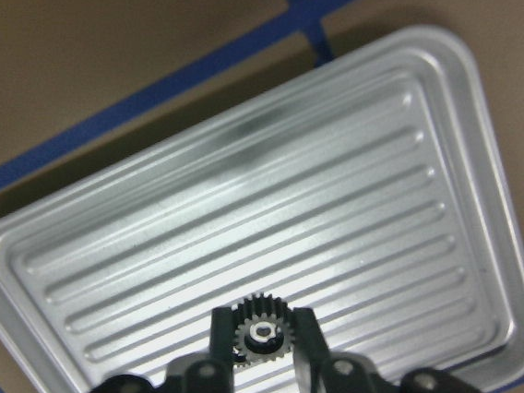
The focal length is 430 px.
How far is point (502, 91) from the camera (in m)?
0.20
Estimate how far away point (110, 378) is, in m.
0.11
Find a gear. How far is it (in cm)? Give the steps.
Position in the image: (262, 327)
Opposite edges: (235, 330), (291, 329)
Size in pixels = sqrt((291 - 235)^2 + (330 - 329)^2) = 56 px
Physical size ≈ 1.8 cm
Distance from the camera = focal length * physical size / size in pixels = 430 * 1.8 / 56 = 13.8 cm
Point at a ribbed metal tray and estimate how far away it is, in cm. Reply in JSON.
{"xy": [344, 195], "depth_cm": 21.1}
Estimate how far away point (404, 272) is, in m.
0.22
